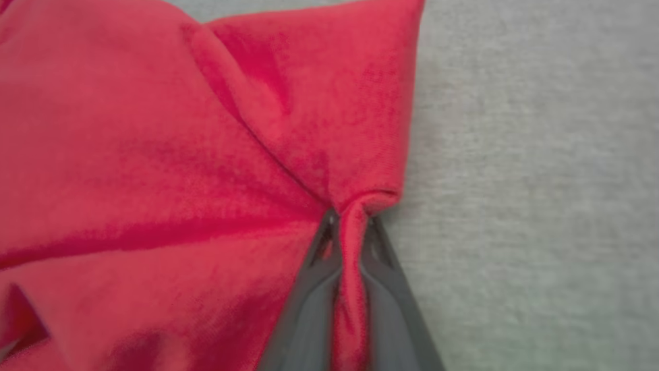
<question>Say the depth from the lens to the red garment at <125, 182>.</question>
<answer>Approx. 9.6 cm</answer>
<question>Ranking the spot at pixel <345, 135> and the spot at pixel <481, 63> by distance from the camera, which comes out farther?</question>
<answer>The spot at pixel <481, 63></answer>
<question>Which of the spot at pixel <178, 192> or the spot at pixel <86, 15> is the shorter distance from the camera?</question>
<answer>The spot at pixel <178, 192></answer>
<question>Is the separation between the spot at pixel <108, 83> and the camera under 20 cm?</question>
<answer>Yes</answer>
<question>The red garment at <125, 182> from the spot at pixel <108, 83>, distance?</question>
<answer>Approx. 3.5 cm</answer>
